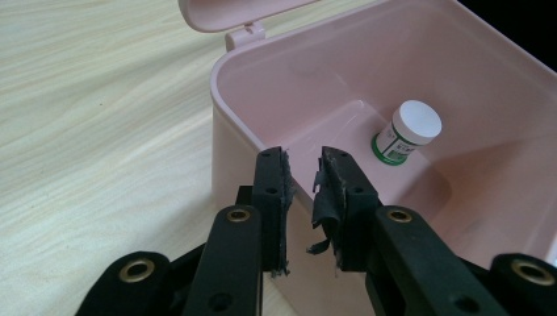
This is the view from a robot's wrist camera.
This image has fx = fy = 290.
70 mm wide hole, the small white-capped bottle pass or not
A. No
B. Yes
B.
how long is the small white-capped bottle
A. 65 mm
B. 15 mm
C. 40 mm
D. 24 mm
A.
